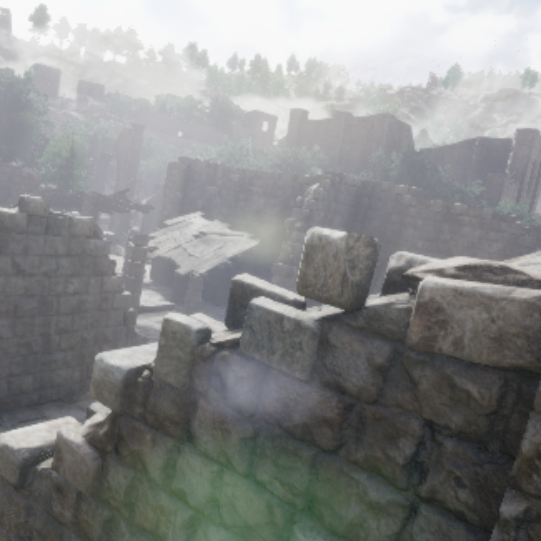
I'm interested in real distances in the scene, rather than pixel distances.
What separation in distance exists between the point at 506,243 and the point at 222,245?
1112cm

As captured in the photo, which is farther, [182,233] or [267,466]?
[182,233]

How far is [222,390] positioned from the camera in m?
3.48

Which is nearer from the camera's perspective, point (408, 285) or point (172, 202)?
point (408, 285)

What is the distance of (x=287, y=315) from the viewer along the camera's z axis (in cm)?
321

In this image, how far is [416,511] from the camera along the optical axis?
2.80 m

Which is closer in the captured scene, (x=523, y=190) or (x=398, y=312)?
(x=398, y=312)

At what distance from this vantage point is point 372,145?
46.2 meters

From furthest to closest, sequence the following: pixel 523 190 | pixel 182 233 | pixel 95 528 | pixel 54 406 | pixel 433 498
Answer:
pixel 523 190, pixel 182 233, pixel 54 406, pixel 95 528, pixel 433 498

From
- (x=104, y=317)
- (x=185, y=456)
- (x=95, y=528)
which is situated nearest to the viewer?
(x=185, y=456)

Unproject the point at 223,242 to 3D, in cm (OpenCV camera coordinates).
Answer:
(-201, -113, 2262)

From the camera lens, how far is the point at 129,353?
13.8ft

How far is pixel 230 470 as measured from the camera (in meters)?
3.44

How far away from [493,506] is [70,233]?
32.5 ft

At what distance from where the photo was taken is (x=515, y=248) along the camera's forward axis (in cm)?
2066

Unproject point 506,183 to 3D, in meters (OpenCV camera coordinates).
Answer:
(17.33, -6.22, 40.23)

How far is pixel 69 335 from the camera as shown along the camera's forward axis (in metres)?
11.3

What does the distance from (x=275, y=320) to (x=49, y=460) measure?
2857 mm

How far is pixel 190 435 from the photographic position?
362 centimetres

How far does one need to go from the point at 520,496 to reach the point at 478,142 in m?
52.1

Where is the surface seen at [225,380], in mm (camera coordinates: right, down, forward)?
(-300, 734, 3466)

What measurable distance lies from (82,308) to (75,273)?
85cm

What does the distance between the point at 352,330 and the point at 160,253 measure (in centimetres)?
1848
